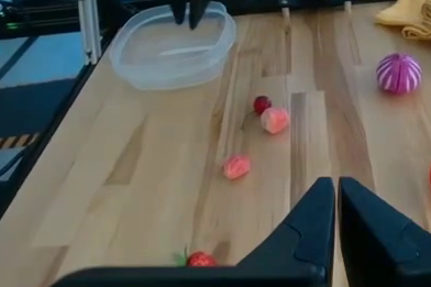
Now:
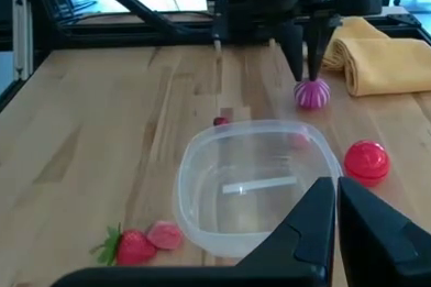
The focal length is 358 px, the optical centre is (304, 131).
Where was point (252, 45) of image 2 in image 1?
[324, 10]
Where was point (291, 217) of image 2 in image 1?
on the gripper
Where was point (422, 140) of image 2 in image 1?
out of view
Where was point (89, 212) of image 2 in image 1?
[157, 224]
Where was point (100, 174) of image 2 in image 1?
[166, 177]
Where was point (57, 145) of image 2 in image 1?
[125, 141]
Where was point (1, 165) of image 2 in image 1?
[75, 164]
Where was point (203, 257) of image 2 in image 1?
out of view
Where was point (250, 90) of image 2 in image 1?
[324, 69]
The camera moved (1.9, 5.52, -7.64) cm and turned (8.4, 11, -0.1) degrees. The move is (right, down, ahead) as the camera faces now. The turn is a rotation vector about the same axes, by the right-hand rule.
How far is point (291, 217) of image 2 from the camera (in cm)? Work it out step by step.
Match in image 1: it moves with the camera, so can't triangulate
Depth by eye ≈ 7.7 cm
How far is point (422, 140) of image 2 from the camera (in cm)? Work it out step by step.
Match in image 1: out of view, so can't triangulate
Depth by eye ≈ 51.0 cm
